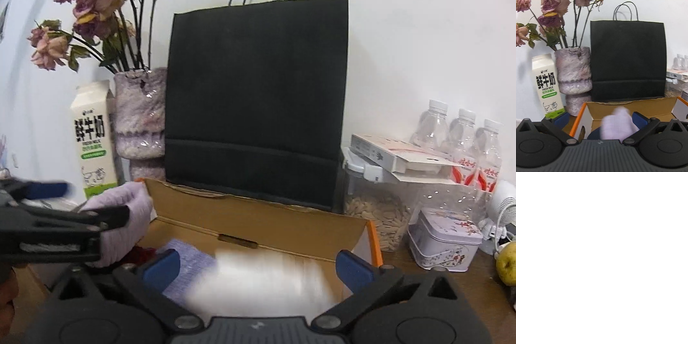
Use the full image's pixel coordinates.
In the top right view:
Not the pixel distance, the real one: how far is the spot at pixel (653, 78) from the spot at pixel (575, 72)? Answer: 24.8 centimeters
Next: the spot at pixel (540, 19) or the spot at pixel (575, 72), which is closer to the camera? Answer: The spot at pixel (540, 19)
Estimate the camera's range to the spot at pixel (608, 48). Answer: 28.3 centimeters
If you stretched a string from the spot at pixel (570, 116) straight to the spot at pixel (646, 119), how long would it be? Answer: 30.4 centimeters
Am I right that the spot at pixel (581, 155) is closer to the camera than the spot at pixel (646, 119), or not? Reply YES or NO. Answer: YES
